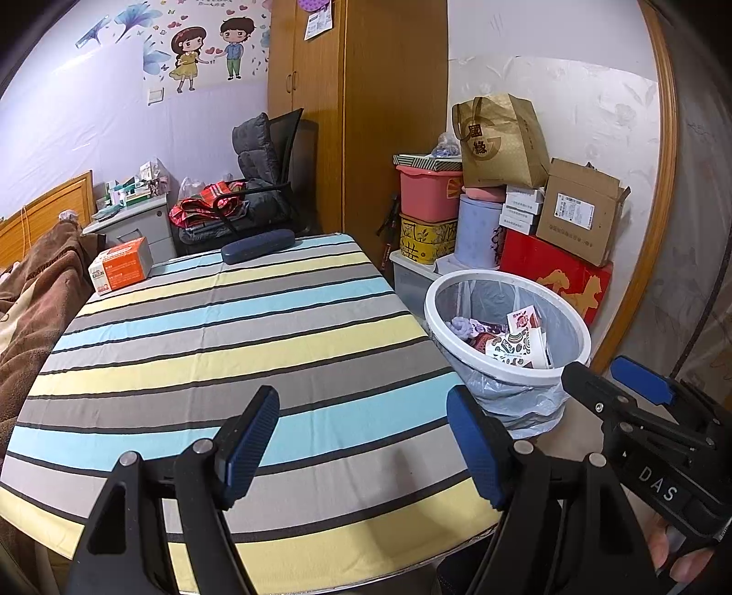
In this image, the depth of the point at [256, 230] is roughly 92.8 centimetres.
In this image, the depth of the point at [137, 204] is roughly 83.9 centimetres.
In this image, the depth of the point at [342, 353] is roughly 28.3 centimetres.
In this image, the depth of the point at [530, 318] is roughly 37.1 centimetres.
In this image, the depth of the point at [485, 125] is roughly 64.8 centimetres.
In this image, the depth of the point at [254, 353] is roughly 27.9 centimetres.
